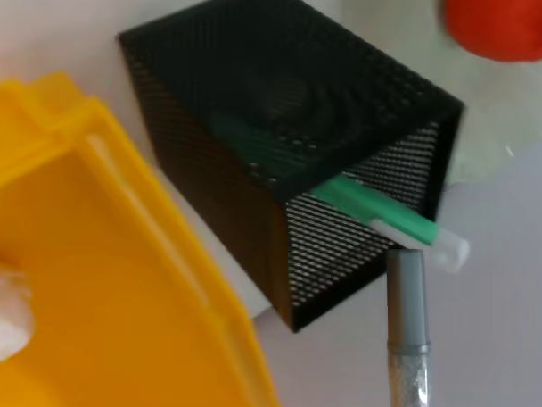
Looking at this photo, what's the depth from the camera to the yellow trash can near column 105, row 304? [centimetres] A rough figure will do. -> 29 centimeters
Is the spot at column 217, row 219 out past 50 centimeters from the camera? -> No
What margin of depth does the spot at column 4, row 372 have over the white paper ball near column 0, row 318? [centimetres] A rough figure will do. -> 7 centimeters
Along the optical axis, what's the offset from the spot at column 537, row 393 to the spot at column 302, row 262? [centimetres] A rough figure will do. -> -12 centimeters
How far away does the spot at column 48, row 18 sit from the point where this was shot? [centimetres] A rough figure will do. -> 19 centimeters
